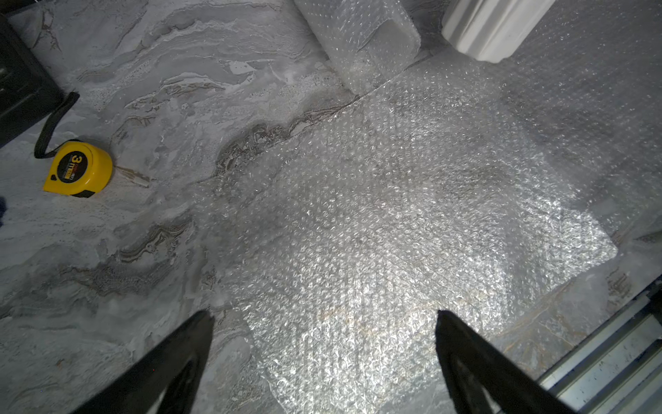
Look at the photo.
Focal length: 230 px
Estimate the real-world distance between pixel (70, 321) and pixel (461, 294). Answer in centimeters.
The distance is about 43.3 centimeters.
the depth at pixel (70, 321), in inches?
Approximately 9.9 inches.
